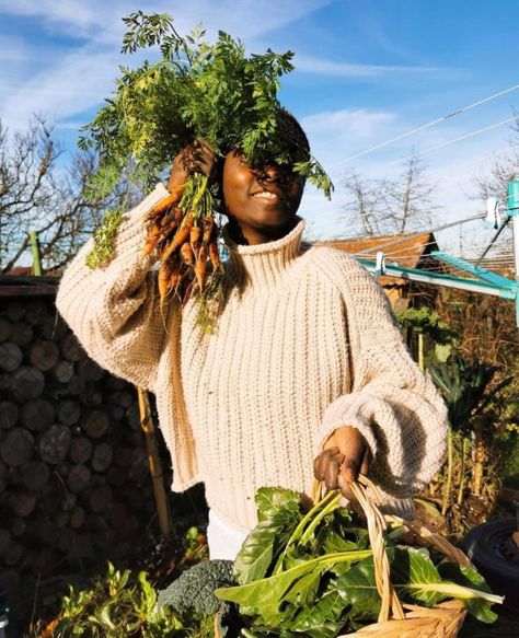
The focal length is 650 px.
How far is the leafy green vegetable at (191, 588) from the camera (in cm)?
154.0
